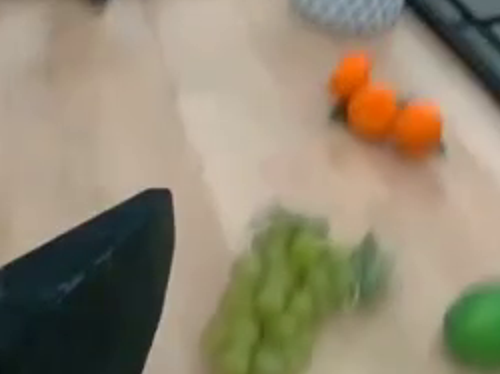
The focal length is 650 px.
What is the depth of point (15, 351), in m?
0.061
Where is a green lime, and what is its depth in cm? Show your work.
Position in the image: (497, 317)
Endpoints: (496, 283), (496, 369)
Size in pixels = 369 - 283 = 86 px
Physical size: about 5.1 cm
Depth = focal length * physical size / size in pixels = 650 * 5.1 / 86 = 38.5 cm
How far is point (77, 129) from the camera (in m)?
0.524
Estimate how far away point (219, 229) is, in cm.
46.7
